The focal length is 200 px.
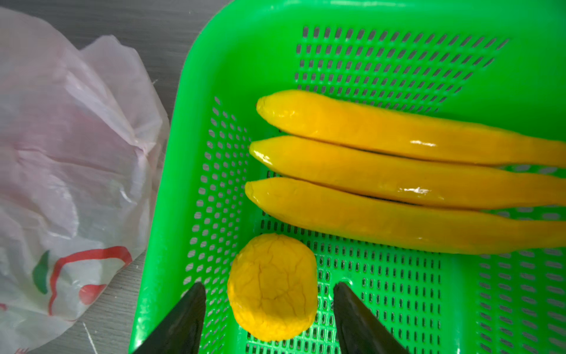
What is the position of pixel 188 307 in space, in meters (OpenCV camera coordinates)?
(-0.031, 0.046, 0.075)

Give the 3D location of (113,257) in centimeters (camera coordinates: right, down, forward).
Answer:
(-11.8, 5.5, 14.9)

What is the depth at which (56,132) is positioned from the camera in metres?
0.110

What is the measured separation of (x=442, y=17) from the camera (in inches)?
4.63

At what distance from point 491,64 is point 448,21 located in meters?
0.050

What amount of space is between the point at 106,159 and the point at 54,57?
58mm

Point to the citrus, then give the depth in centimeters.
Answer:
[273, 288], 12.8 centimeters

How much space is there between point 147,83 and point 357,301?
0.185 m

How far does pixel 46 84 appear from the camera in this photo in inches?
4.28

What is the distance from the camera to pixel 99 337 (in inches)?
7.78

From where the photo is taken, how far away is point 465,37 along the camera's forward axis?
124mm

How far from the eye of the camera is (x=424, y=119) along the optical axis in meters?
0.155

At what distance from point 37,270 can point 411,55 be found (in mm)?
283

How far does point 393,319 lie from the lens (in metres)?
0.178

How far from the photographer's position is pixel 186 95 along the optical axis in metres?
0.119

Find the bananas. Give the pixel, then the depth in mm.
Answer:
(398,189), 152 mm

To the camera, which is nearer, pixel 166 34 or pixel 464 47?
pixel 464 47

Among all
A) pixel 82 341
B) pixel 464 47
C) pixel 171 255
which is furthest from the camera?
pixel 82 341

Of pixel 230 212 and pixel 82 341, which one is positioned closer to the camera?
pixel 230 212
